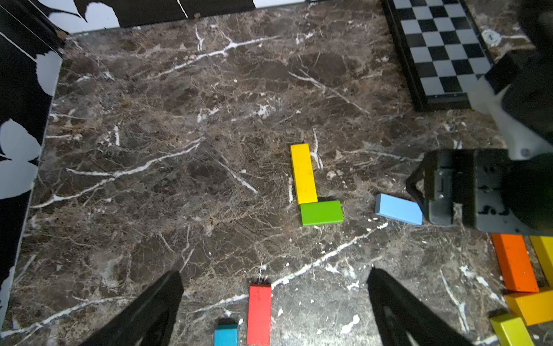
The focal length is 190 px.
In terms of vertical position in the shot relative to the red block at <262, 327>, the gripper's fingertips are further up.
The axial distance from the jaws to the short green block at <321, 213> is 6 inches.
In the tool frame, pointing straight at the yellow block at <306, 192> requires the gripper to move down.
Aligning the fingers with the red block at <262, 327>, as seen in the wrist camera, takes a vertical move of 8 inches down.
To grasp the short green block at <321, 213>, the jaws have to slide right.
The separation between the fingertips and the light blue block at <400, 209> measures 11 inches.
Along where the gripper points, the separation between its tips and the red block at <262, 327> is 3 inches.
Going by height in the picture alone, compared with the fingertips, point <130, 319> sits lower.
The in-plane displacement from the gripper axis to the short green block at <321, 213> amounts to 3 inches to the right and 4 inches down.
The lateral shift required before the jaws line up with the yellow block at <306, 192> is 2 inches to the right.
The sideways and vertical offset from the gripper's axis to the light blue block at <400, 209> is 7 inches to the right and 4 inches down.
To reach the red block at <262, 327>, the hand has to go left.
